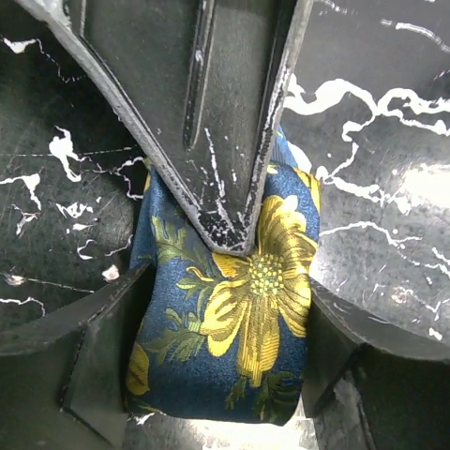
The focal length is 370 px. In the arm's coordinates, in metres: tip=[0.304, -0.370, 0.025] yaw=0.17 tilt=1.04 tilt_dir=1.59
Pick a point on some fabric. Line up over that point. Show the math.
Fabric: pixel (220, 349)
Spot straight below the gripper: (216, 275)
Error right in the picture ≈ -0.006 m
Error up in the picture ≈ -0.023 m
Picture right, in the arm's axes = (cos(yaw), sin(yaw)) = (cos(0.17), sin(0.17)) = (0.986, 0.169)
Picture up, in the arm's axes = (-sin(yaw), cos(yaw)) = (-0.169, 0.986)
Move = error right × picture right + error up × picture up = -0.006 × (0.986, 0.169) + (-0.023) × (-0.169, 0.986) = (-0.002, -0.024) m
Target = tip + move = (0.304, -0.370) + (-0.002, -0.024) = (0.302, -0.394) m
Length of the move = √((-0.002)² + (-0.024)²) = 0.024 m
Lined up already (within 0.02 m)? 0.024 ≥ 0.02, so no
